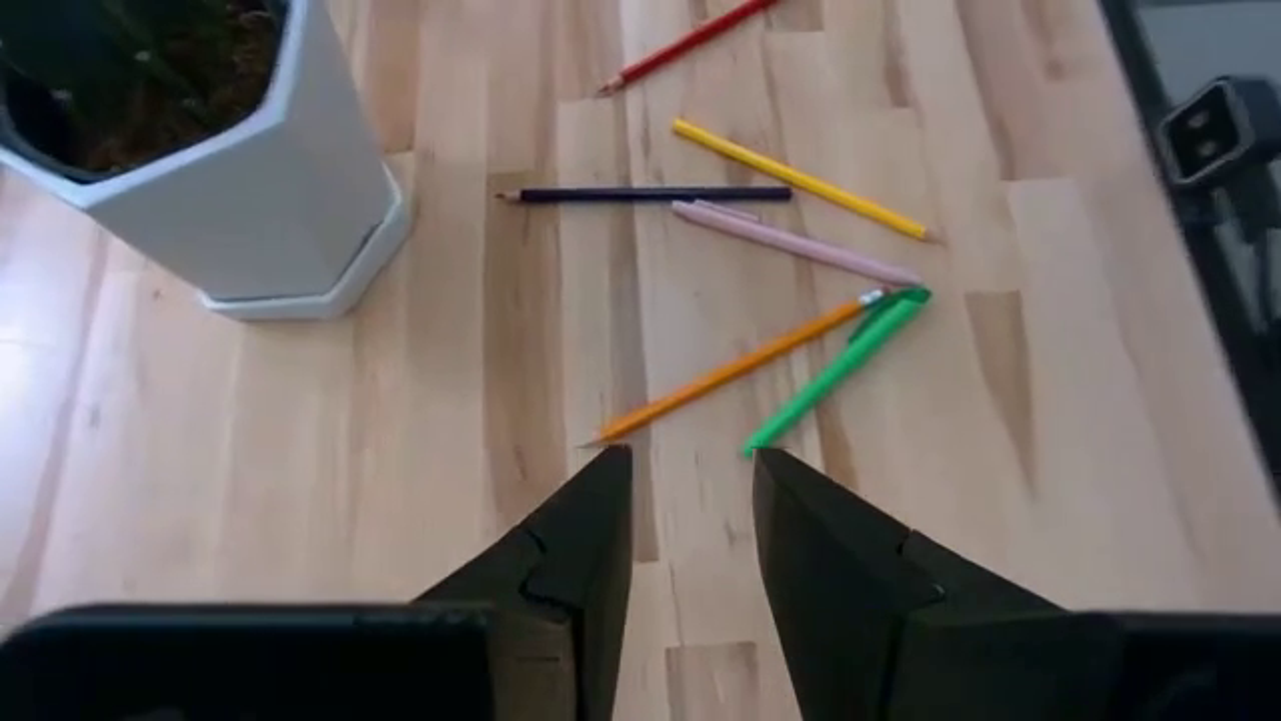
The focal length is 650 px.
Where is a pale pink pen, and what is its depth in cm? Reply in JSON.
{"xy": [731, 221], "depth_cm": 37.7}
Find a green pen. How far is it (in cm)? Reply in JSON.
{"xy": [901, 307], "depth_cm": 35.4}
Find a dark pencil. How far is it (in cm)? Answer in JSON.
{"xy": [535, 193], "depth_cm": 38.5}
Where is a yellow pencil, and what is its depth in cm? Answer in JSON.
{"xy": [797, 179], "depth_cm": 38.7}
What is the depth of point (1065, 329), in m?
0.363
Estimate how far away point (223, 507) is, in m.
0.335
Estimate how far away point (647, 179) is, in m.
0.392
